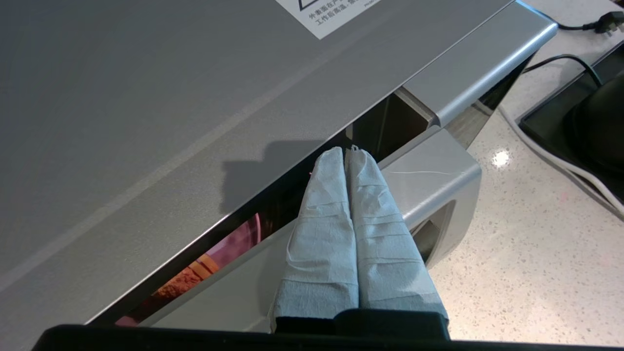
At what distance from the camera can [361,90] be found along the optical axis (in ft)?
0.523

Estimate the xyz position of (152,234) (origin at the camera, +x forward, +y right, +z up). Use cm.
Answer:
(14.1, -7.2, -2.5)

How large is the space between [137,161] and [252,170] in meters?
0.059

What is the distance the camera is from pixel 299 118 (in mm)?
157

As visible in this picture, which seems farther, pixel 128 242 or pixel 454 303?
pixel 454 303

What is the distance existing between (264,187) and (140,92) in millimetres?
95

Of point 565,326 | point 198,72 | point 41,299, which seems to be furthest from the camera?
point 565,326

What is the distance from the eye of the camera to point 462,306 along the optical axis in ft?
1.230

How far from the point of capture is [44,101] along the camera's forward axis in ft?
0.572

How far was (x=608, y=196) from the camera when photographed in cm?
37.4

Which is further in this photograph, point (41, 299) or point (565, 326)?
point (565, 326)

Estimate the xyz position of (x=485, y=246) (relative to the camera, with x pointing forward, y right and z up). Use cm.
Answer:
(40.0, 22.4, -8.8)

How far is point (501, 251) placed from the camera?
395mm

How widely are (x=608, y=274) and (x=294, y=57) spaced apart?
0.456 metres

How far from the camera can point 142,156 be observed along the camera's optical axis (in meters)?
0.156

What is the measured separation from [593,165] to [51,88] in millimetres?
567

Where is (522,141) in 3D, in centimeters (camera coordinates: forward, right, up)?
(44.9, 30.8, 5.4)

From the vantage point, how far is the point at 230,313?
0.378 ft

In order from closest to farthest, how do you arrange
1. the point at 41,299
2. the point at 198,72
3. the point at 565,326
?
the point at 41,299, the point at 198,72, the point at 565,326

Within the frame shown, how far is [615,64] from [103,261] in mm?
654

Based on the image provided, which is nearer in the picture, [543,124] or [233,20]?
[233,20]

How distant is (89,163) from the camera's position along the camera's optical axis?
0.156m

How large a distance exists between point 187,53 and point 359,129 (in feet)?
0.363
